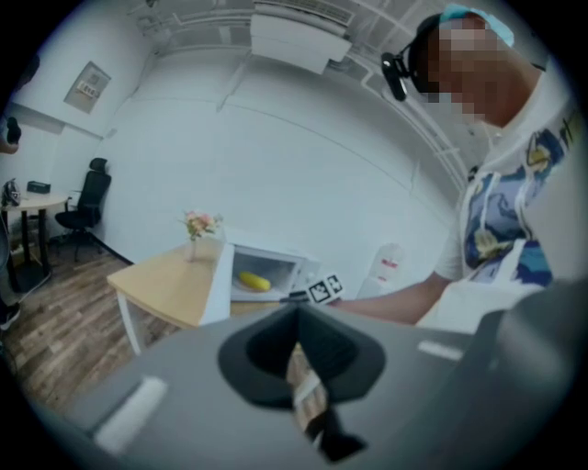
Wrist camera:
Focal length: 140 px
In this image, the depth of point column 375, row 271 is roughly 159 centimetres.
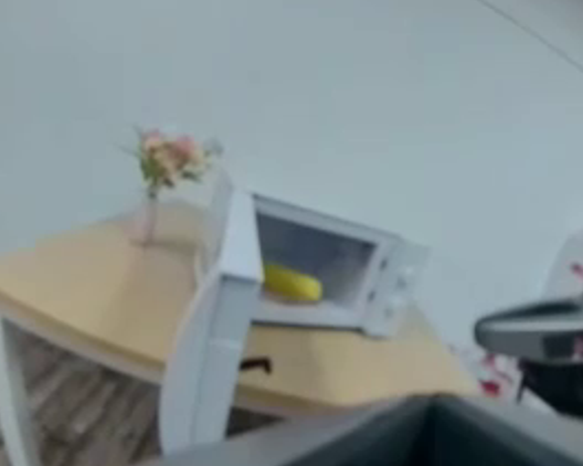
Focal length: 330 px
In this image, the depth of point column 513, row 58 is roughly 128 centimetres.
